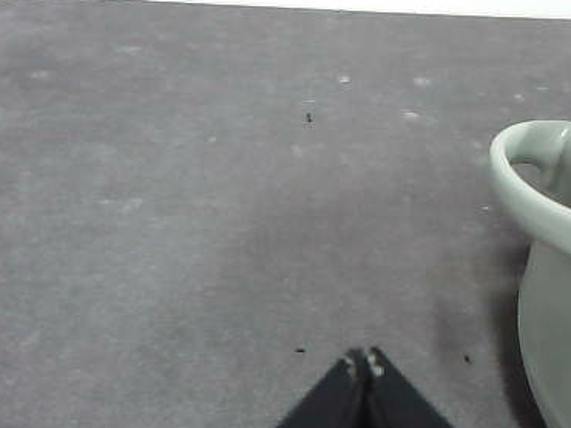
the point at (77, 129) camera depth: 49.6 centimetres.
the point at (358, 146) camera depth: 47.8 centimetres.
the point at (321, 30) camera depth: 69.4 centimetres.
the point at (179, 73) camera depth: 58.7 centimetres.
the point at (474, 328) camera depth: 31.8 centimetres.
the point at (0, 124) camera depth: 50.3 centimetres.
